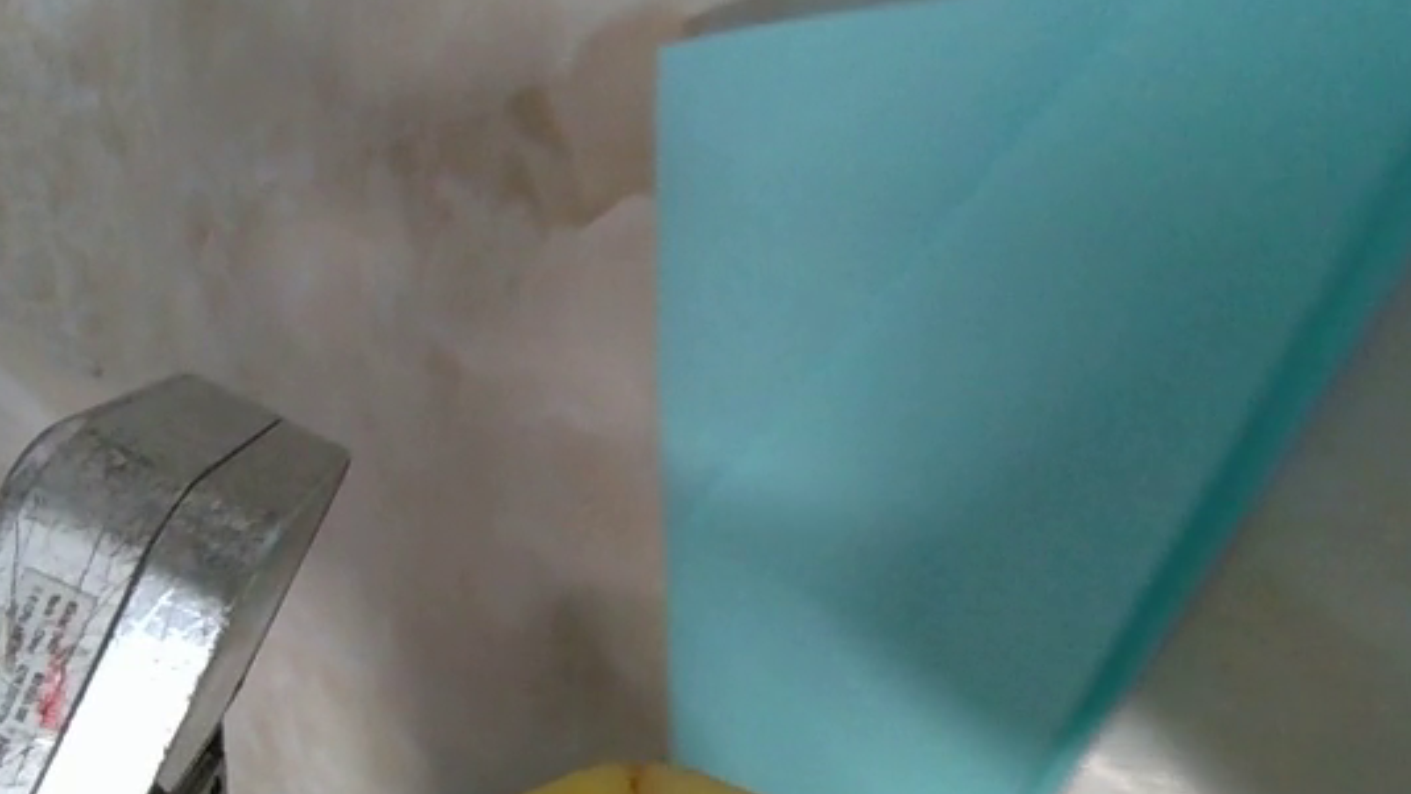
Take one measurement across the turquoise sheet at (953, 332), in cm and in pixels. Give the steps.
Real size: about 7.7 cm
Opposite edges: (660, 332), (1359, 332)
Size in pixels = 1359 - 660 = 699 px
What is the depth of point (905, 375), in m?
0.11
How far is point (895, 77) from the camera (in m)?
0.11
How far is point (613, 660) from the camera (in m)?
0.15
